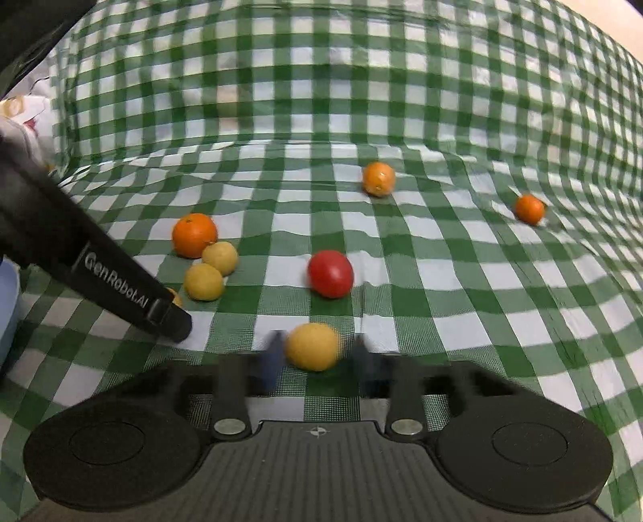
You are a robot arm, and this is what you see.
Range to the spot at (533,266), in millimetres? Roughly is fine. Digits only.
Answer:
225
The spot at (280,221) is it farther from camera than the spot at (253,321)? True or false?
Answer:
True
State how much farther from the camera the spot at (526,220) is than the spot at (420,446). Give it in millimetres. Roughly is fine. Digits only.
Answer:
236
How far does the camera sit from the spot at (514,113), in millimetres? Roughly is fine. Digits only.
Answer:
401
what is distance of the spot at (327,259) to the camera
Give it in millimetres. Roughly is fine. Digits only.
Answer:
195
